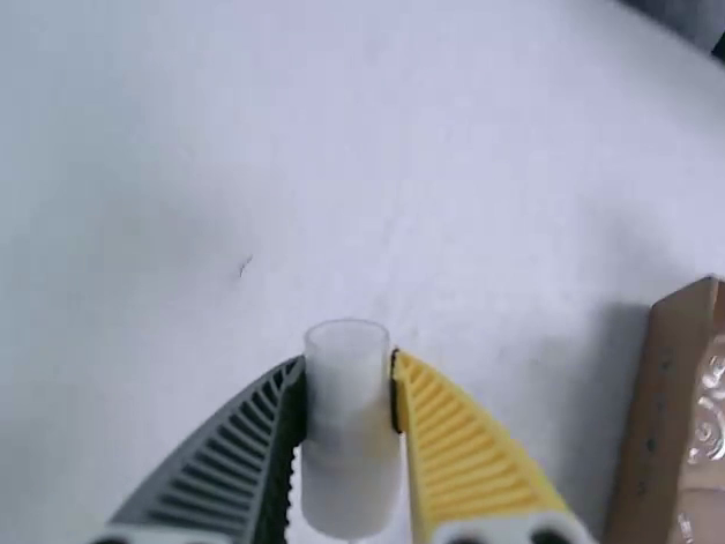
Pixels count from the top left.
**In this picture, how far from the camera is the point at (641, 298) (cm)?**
34.2 centimetres.

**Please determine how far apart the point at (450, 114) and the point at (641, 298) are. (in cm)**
18.1 centimetres.

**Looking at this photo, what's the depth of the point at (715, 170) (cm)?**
37.9 centimetres.

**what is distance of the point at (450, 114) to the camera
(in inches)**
14.9 inches.

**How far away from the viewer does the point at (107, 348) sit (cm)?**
28.0 centimetres.

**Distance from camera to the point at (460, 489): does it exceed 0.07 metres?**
Yes.

